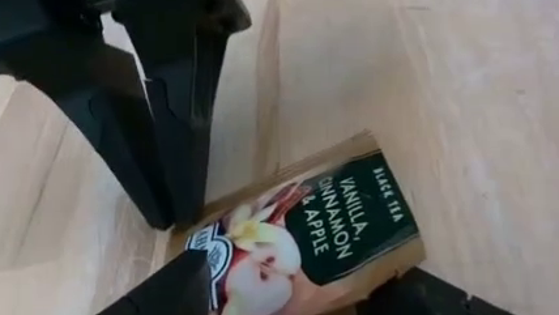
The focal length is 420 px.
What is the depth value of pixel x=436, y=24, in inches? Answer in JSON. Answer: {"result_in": 6.2}
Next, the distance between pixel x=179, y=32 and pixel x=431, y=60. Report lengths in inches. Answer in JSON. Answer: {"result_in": 3.4}
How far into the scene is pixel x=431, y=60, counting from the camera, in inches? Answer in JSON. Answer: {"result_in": 5.9}
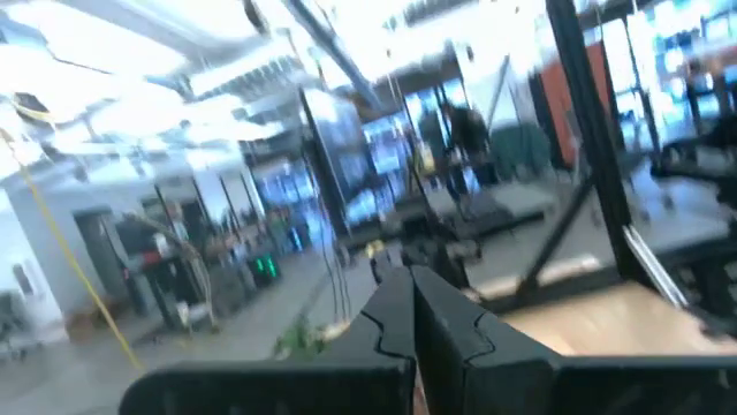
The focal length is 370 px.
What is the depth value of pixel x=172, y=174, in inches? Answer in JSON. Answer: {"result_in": 191.2}
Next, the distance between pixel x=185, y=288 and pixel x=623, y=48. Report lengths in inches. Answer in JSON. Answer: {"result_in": 217.8}
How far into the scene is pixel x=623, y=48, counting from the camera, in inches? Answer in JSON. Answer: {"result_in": 146.3}
